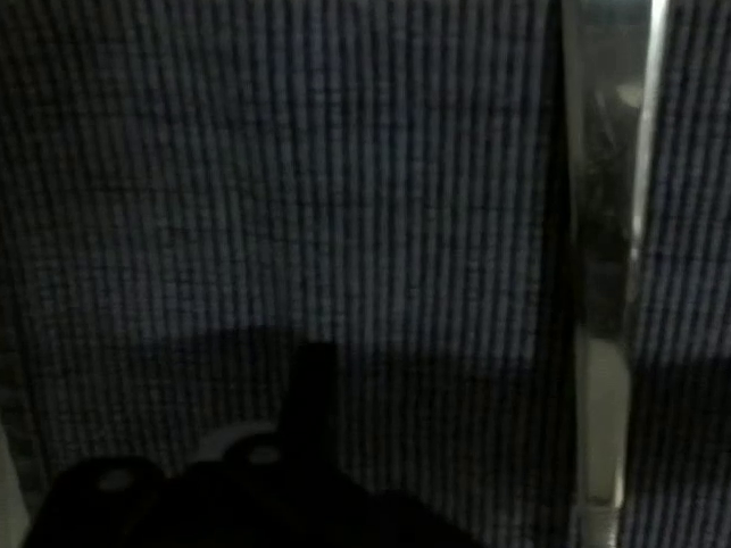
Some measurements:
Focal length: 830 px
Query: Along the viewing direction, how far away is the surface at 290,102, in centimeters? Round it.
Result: The depth is 15 cm.
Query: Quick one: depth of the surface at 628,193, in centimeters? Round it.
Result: About 14 cm from the camera.
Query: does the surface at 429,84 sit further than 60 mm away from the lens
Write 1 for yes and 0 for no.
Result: 1
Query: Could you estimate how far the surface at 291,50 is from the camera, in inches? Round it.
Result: 6 in.
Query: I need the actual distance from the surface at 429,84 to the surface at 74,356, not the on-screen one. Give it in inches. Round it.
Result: Close to 4 in.
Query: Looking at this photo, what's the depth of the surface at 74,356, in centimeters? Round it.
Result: I'd estimate 18 cm.
